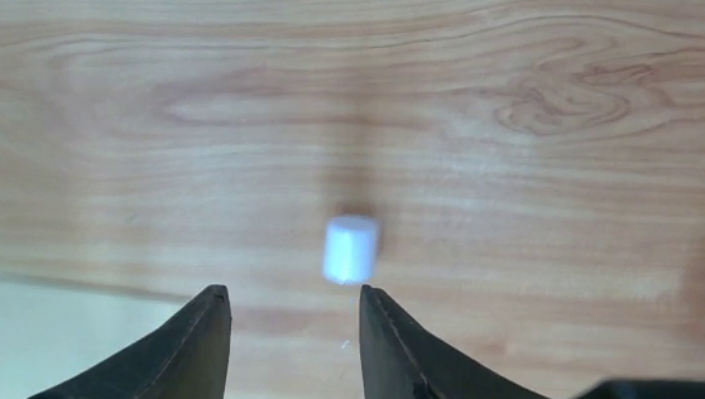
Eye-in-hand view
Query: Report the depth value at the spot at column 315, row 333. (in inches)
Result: Approximately 9.3 in
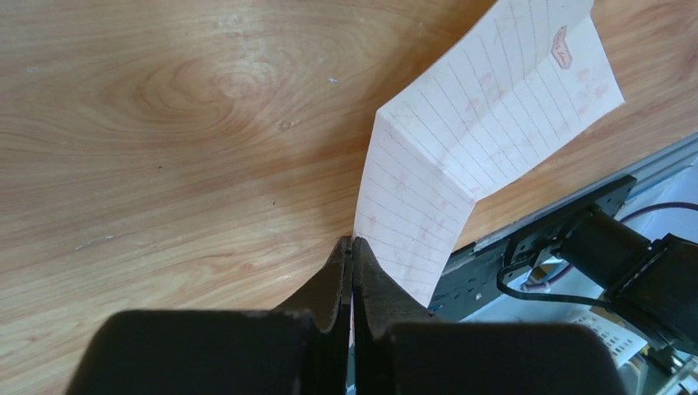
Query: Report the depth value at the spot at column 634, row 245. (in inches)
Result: Approximately 12.8 in
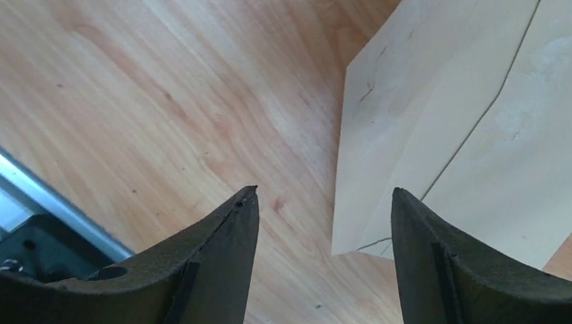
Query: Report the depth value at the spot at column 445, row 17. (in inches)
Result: Approximately 6.3 in
